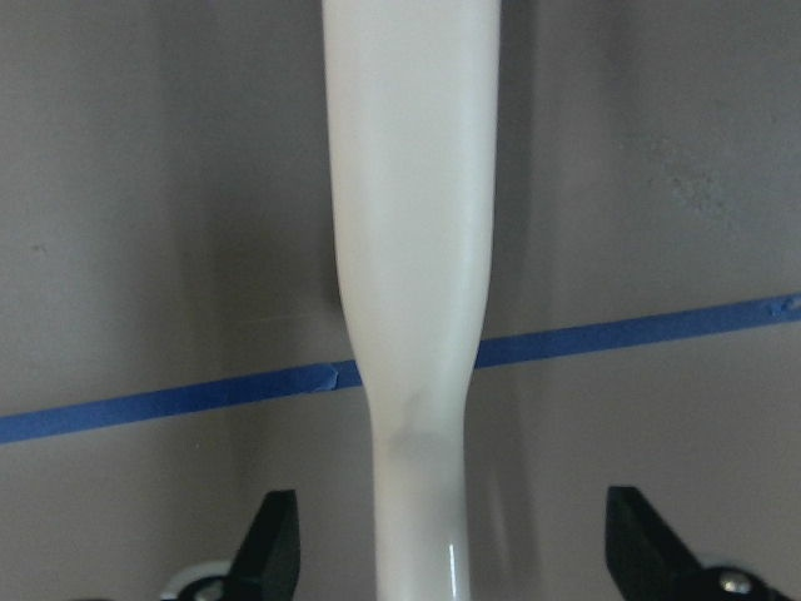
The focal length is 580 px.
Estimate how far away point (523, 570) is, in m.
0.221
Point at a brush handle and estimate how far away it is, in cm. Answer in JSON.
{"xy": [409, 63], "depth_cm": 12.4}
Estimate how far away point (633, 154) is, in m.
0.184
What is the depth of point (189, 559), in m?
0.216
